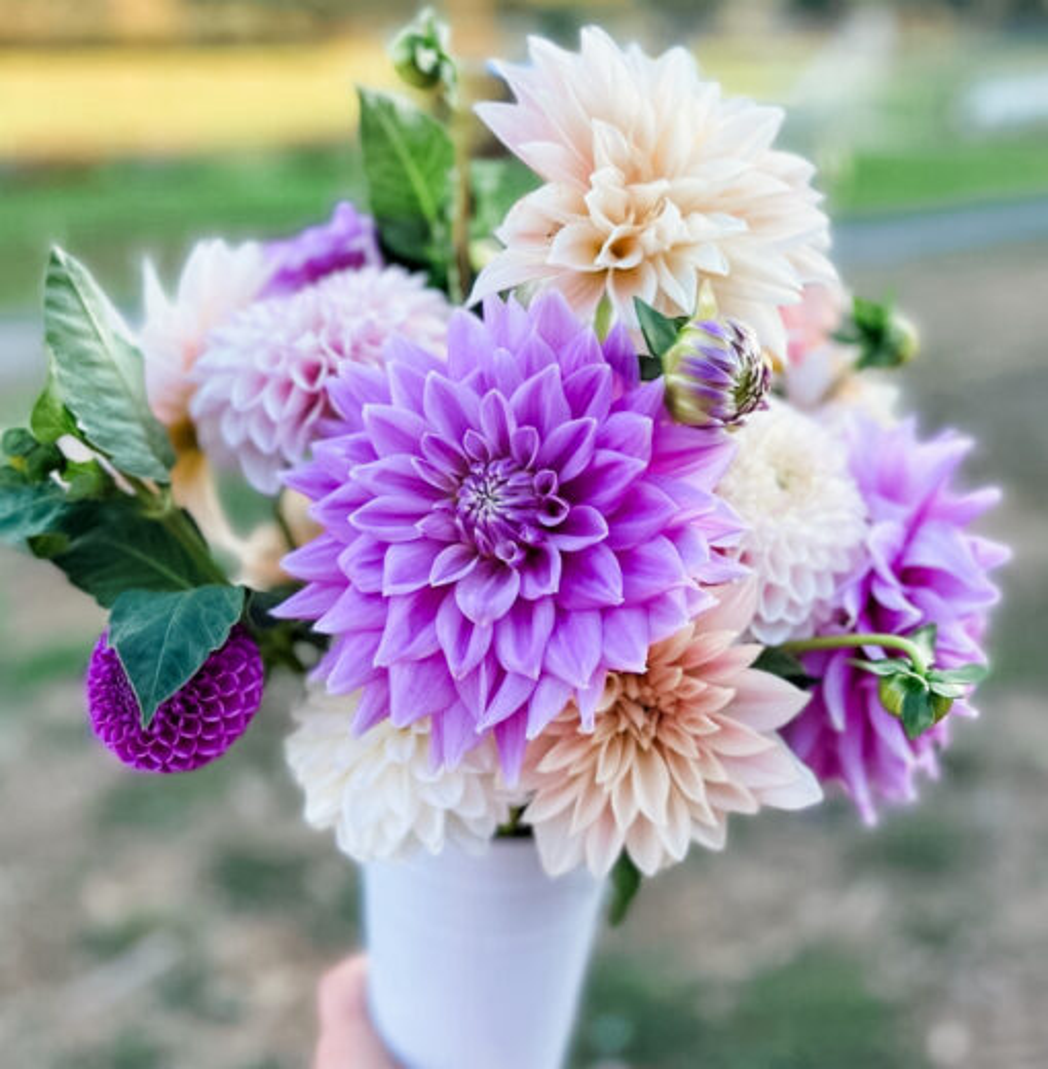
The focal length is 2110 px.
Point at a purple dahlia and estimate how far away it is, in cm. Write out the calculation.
Pixel: (506, 525)
Endpoints: (358, 726), (638, 377)
Span in pixels = √((638 − 358)² + (726 − 377)²) = 447 px
Actual span ≈ 16.4 cm
Distance = focal length × actual span / span in pixels = 2110 × 16.4 / 447 = 77.4 cm
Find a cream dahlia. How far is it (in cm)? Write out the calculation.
Pixel: (654, 188)
Endpoints: (481, 105), (831, 278)
Span in pixels = √((831 − 481)² + (278 − 105)²) = 390 px
Actual span ≈ 14.8 cm
Distance = focal length × actual span / span in pixels = 2110 × 14.8 / 390 = 80.1 cm
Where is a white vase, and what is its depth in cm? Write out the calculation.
Pixel: (477, 956)
Endpoints: (368, 989), (596, 919)
Span in pixels = √((596 − 368)² + (989 − 919)²) = 239 px
Actual span ≈ 11.2 cm
Distance = focal length × actual span / span in pixels = 2110 × 11.2 / 239 = 98.9 cm
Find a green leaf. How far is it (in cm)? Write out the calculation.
Pixel: (101, 373)
Endpoints: (52, 251), (159, 482)
Span in pixels = √((159 − 52)² + (482 − 251)²) = 255 px
Actual span ≈ 10.1 cm
Distance = focal length × actual span / span in pixels = 2110 × 10.1 / 255 = 83.6 cm
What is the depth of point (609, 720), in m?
0.815
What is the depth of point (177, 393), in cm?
90.1
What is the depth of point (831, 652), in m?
0.868
